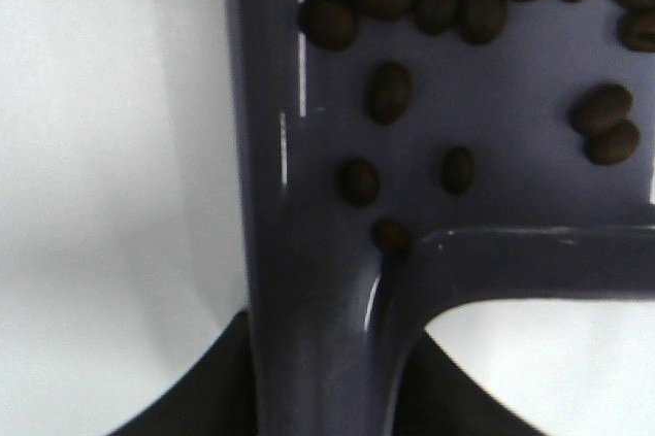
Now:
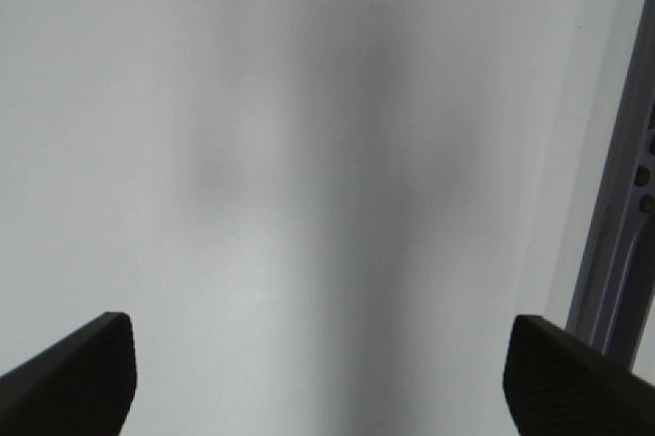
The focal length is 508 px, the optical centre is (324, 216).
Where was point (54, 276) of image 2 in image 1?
out of view
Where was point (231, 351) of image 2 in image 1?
out of view
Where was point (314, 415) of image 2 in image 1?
out of view
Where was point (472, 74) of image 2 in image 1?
out of view
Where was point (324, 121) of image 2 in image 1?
out of view
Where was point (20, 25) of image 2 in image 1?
out of view
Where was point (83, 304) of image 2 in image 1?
out of view
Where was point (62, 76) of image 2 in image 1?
out of view
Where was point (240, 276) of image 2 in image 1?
out of view
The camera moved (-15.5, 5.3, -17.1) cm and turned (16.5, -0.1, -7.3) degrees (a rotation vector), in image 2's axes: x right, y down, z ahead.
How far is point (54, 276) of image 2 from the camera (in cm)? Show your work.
Same point in image 1: out of view, so can't triangulate
Estimated depth ≈ 28.2 cm
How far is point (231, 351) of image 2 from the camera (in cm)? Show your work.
Same point in image 1: out of view, so can't triangulate
Estimated depth ≈ 29.9 cm
